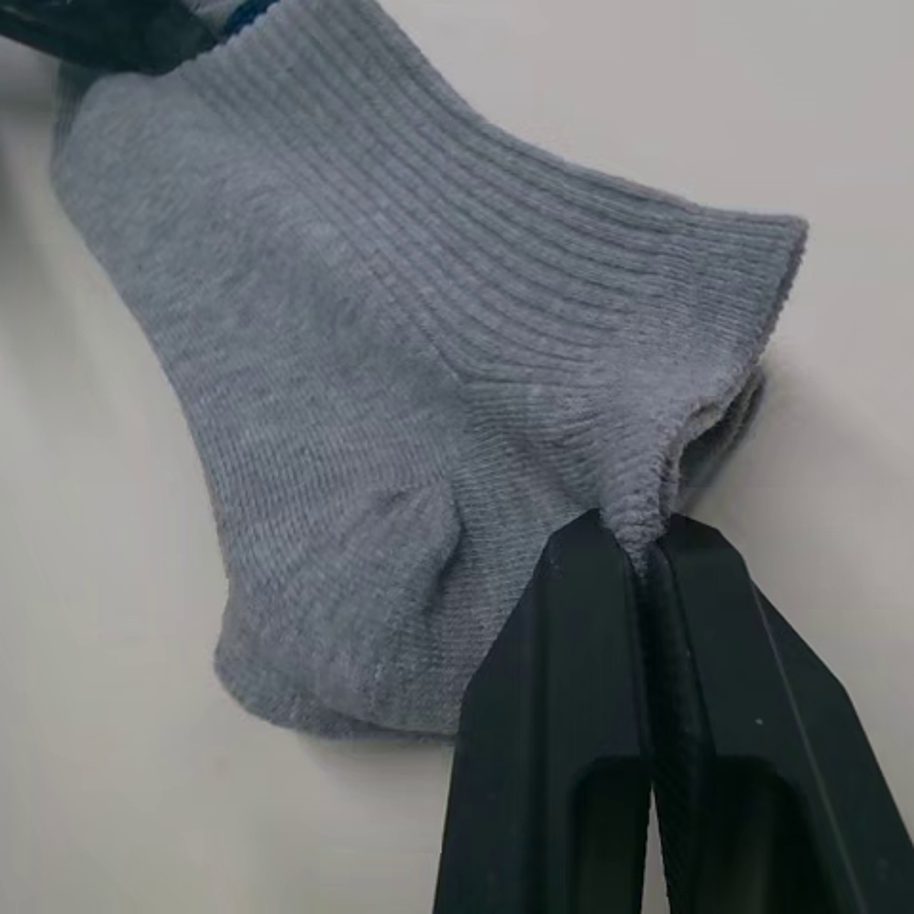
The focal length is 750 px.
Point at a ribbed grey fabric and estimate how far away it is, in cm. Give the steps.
Location: (438, 337)
Edges: (223, 626), (481, 118)
Size in pixels = sqrt((481 - 223)**2 + (626 - 118)**2) = 570 px
Real size ~ 9.6 cm
Distance = focal length * real size / size in pixels = 750 * 9.6 / 570 = 12.6 cm
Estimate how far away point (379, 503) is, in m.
0.108
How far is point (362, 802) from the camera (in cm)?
11.0
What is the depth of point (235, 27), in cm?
17.3
